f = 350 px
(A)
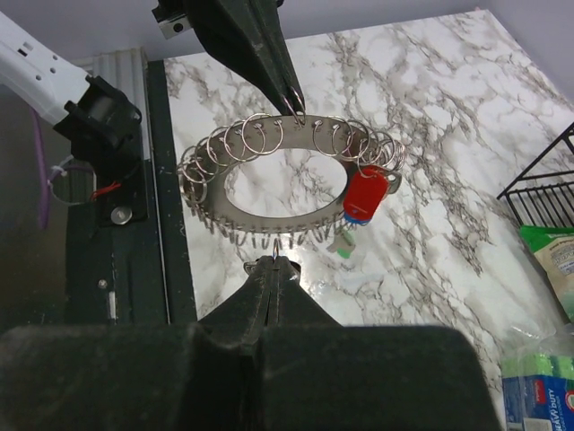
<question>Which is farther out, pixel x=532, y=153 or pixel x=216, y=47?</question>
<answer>Pixel x=532, y=153.</answer>
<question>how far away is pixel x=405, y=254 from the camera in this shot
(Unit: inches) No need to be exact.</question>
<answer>~19 inches.</answer>
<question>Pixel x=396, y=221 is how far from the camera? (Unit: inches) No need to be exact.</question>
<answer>~20 inches.</answer>
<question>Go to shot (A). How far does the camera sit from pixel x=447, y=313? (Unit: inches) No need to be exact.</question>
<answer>~18 inches.</answer>
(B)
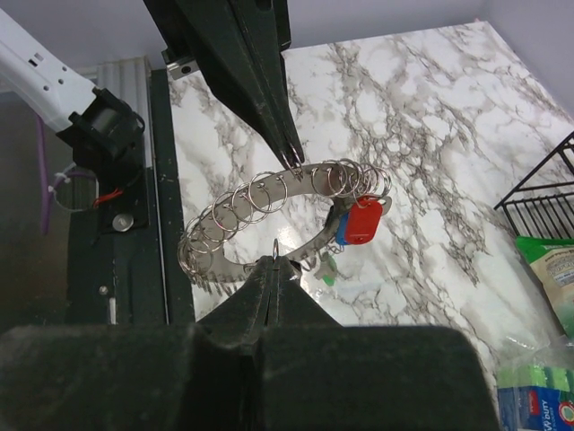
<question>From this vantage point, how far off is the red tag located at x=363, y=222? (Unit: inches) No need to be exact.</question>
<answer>~9 inches.</answer>
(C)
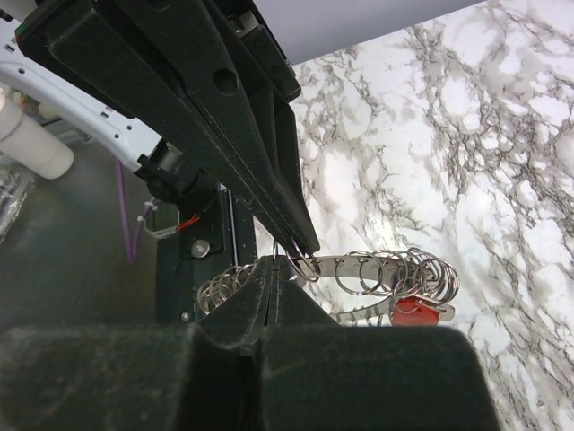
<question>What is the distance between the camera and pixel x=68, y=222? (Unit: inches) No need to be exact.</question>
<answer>~25 inches.</answer>
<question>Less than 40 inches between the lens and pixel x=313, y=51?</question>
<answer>Yes.</answer>
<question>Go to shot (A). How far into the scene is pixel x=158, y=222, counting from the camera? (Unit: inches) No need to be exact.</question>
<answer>~20 inches.</answer>
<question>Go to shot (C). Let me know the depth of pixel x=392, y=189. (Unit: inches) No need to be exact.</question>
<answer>~20 inches.</answer>
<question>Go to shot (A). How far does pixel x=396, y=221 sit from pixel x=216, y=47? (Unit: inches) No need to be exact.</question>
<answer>~15 inches.</answer>
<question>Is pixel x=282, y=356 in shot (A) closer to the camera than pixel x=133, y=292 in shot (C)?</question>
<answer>Yes.</answer>
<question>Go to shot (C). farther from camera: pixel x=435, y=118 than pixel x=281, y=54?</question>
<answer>Yes.</answer>
